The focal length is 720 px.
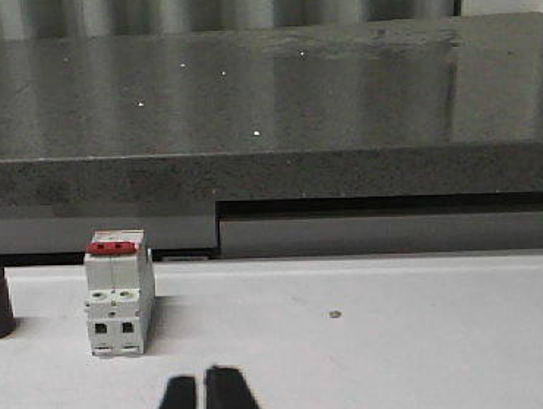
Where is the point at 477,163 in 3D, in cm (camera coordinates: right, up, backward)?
(15.5, 3.0, -56.7)

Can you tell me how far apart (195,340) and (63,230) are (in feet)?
0.548

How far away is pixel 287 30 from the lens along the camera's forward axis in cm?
105.6

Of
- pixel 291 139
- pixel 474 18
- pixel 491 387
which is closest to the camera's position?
pixel 491 387

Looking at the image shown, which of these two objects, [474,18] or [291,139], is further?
[474,18]

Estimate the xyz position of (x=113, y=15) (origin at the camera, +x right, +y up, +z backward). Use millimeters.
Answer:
(-233, 278, -1059)

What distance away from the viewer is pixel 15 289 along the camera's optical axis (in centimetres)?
55.6

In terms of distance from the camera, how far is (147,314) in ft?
1.624

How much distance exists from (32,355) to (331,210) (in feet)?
0.878

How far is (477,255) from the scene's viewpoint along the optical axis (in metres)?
0.603

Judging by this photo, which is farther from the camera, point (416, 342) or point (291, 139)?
point (291, 139)

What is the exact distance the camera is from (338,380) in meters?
0.446

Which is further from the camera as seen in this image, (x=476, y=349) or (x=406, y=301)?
(x=406, y=301)

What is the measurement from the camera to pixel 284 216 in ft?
1.971

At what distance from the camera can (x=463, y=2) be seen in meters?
1.086

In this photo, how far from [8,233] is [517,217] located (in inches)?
16.26

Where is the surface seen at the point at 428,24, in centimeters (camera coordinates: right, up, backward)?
(21.6, 25.1, -105.1)

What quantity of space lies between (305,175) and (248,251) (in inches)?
3.50

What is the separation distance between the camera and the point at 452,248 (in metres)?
0.612

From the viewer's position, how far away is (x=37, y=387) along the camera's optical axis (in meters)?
0.440

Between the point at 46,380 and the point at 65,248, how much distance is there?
0.534 feet

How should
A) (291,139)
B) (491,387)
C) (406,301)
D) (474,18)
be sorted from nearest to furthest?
(491,387) → (406,301) → (291,139) → (474,18)

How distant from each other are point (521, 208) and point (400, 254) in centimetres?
10.0
